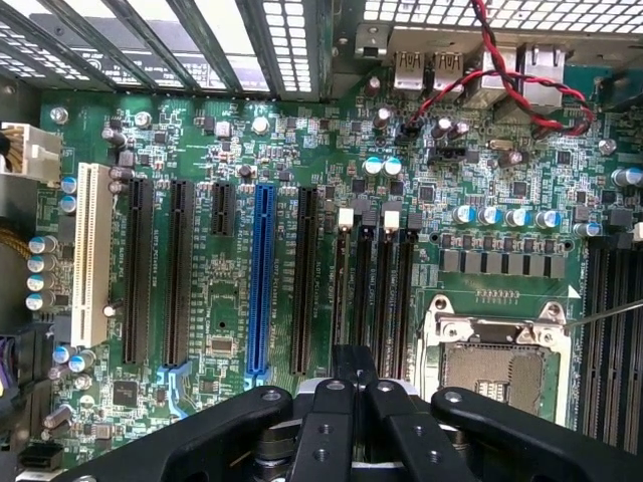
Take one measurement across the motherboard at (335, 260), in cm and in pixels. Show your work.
Physical size ≈ 26.9 cm
Endpoints: (39, 280), (587, 244)
Size in the image = √((587 − 39)² + (280 − 244)²) = 549 px
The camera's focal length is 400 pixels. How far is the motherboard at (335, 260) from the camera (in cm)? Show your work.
Distance = focal length × physical size ÷ size in the image = 400 × 26.9 ÷ 549 = 19.6 cm
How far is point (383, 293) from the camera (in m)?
0.191
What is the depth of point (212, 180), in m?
0.196
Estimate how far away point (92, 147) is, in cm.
19.5
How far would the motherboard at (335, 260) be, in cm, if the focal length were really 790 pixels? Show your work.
Distance = focal length × physical size ÷ size in the image = 790 × 26.9 ÷ 549 = 38.7 cm
